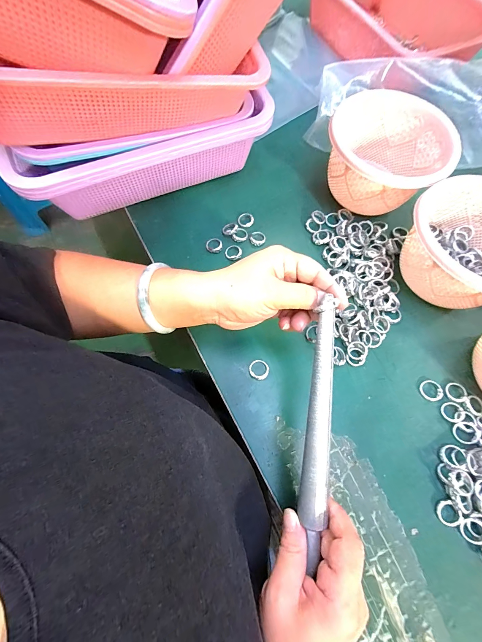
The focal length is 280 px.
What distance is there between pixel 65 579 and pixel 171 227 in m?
0.338

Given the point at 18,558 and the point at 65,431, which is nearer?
the point at 18,558

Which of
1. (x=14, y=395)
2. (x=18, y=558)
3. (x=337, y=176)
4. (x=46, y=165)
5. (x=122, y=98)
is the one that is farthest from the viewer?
(x=337, y=176)

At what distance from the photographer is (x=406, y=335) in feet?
1.078

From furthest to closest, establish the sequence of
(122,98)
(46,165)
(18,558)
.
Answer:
(46,165) > (122,98) > (18,558)

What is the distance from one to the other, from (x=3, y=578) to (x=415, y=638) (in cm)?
32.0

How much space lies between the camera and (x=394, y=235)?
1.233ft

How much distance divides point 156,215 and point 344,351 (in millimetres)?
296

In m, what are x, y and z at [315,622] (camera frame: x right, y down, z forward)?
(0.048, 0.196, 0.178)

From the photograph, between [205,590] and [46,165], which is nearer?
[205,590]

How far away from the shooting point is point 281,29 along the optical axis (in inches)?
21.35

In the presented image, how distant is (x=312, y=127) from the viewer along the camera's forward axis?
404 millimetres

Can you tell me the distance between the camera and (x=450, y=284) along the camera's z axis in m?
0.281

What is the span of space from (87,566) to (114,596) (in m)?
0.019

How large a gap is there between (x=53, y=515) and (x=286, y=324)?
19.5 cm

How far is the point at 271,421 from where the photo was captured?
0.287 metres

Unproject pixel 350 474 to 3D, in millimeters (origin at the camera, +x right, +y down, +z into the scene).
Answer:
(109, 153, 274)

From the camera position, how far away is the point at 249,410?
290 mm

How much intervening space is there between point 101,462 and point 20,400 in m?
0.050

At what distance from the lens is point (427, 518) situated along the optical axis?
0.264m

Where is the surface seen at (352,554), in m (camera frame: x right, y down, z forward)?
(0.079, 0.165, 0.194)

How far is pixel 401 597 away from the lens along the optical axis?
24.3 centimetres

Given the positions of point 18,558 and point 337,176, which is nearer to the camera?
point 18,558
